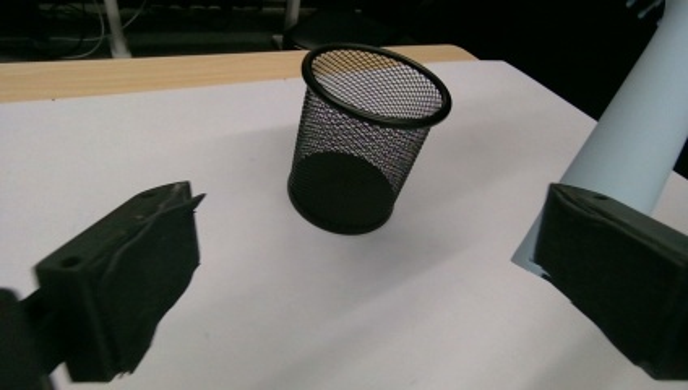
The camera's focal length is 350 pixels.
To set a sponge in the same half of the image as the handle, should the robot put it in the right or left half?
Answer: right
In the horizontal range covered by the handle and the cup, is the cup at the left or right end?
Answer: left
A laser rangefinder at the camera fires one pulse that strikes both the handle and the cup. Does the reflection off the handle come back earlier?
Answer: yes
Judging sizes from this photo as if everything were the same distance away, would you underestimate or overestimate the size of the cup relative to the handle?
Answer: underestimate
